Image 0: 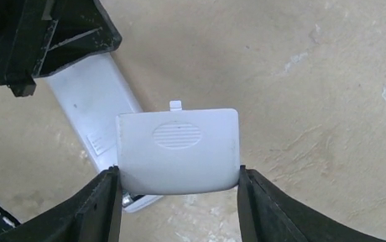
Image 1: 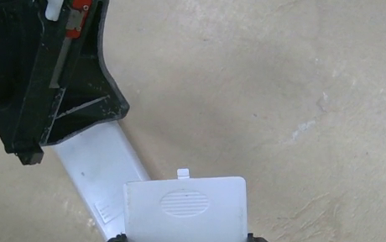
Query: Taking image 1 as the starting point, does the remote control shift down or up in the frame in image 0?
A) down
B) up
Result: B)
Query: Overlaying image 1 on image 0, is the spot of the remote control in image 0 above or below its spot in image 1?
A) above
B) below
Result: A)
